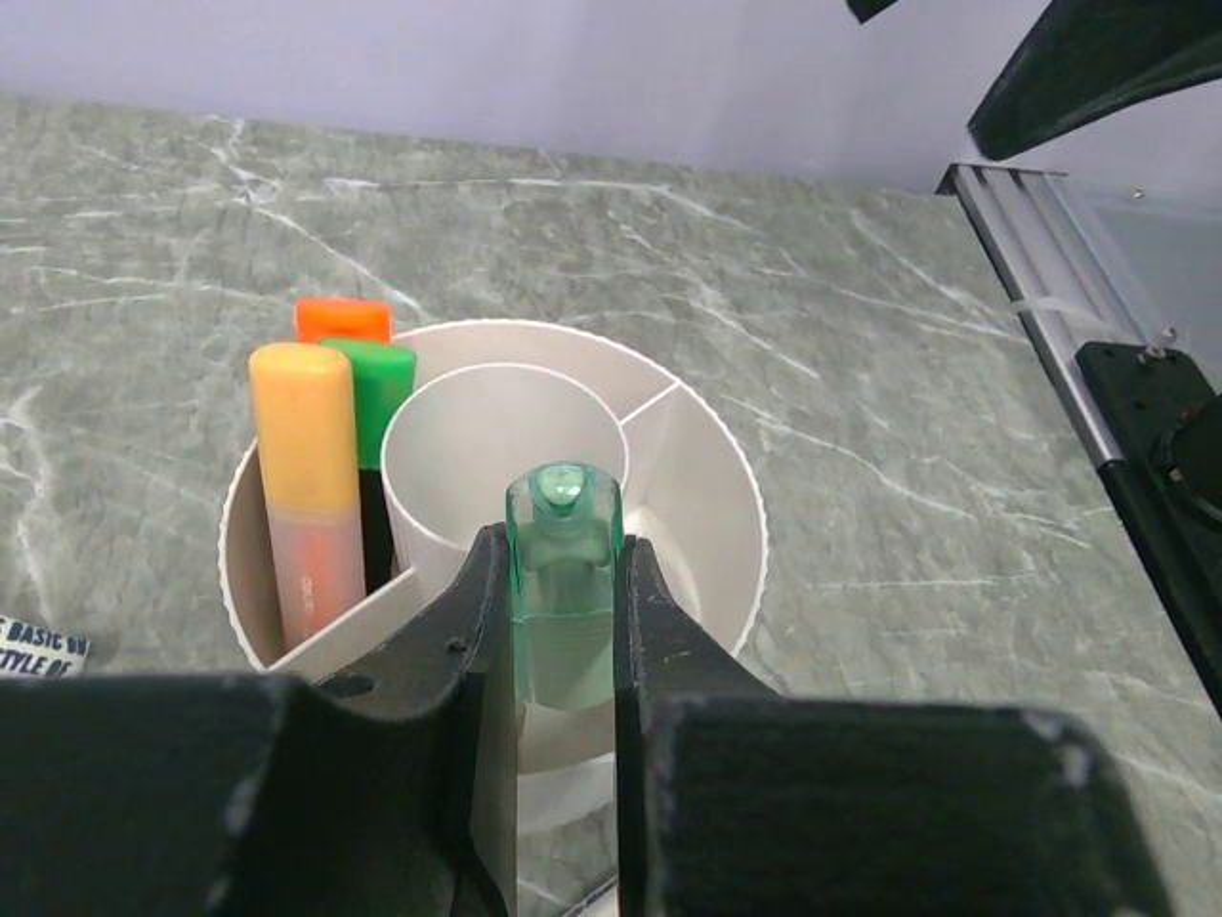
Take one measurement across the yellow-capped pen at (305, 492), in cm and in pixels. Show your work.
Real size ≈ 2.3 cm
Edges: (265, 497), (358, 487)
Apparent size = √((358 - 265)² + (497 - 487)²) = 94 px
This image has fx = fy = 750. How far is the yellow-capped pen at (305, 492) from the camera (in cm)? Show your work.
Distance from the camera = focal length · real size / apparent size = 750 · 2.3 / 94 = 18.4 cm
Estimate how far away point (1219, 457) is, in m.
0.345
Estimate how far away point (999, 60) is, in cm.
48.6
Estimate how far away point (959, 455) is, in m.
0.373
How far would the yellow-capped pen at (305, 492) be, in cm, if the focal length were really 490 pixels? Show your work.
Distance from the camera = focal length · real size / apparent size = 490 · 2.3 / 94 = 12.0 cm
